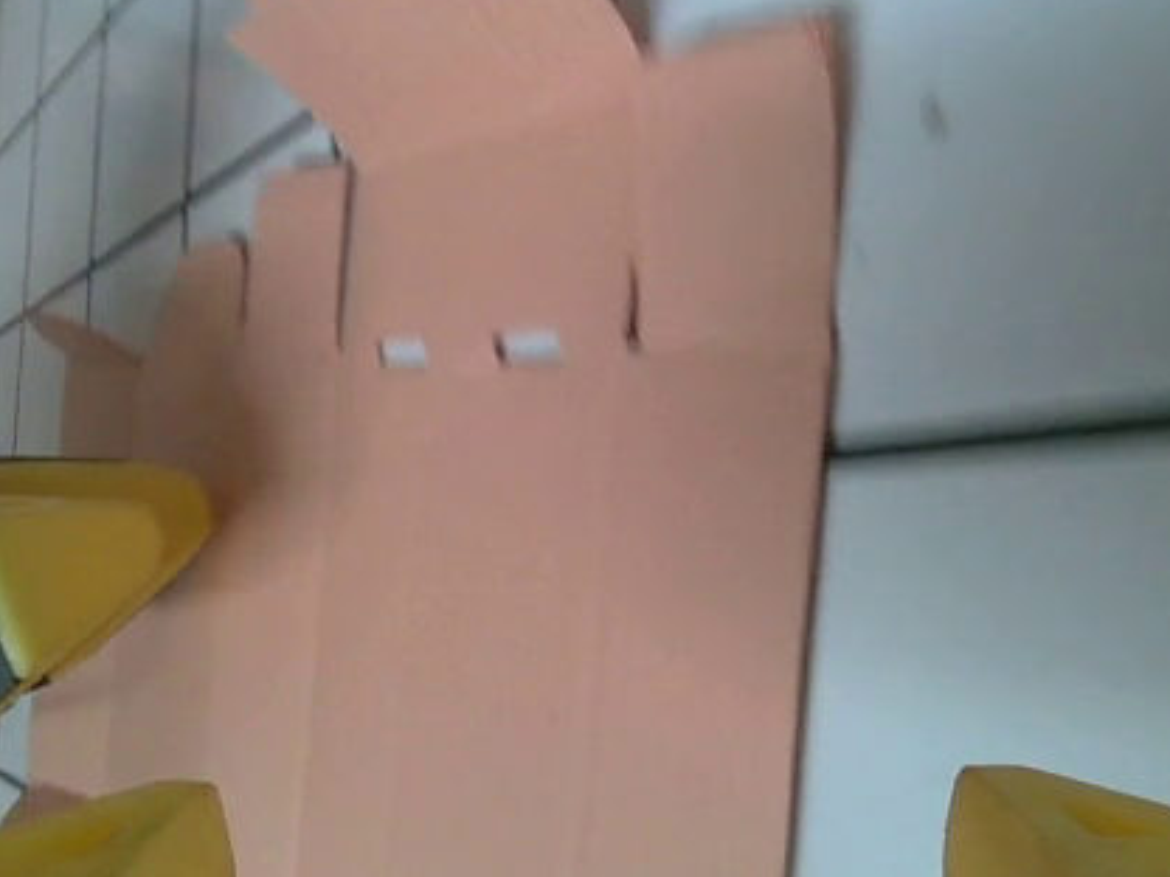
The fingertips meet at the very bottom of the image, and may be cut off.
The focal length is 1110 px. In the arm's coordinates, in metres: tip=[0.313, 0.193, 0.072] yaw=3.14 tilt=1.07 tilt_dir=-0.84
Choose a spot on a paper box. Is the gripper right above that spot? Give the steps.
Paper box: at (561, 586)
Where the gripper would land: (973, 790)
Error right in the image: about -0.073 m
Error up in the image: about 0.031 m
Image right, in the arm's axes = (cos(yaw), sin(yaw)) = (cos(3.14), sin(3.14)) = (-1.000, 0.002)
Image up, in the arm's axes = (-sin(yaw), cos(yaw)) = (-0.002, -1.000)
Move = error right * image right + error up * image up = -0.073 * (-1.000, 0.002) + 0.031 * (-0.002, -1.000) = (0.073, -0.031) m
Goal = tip + move = (0.313, 0.193) + (0.073, -0.031) = (0.386, 0.162) m
Distance to move = sqrt(0.073^2 + (-0.031)^2) = 0.079 m
Lined up (within 0.02 m)? 0.079 >= 0.02, so no
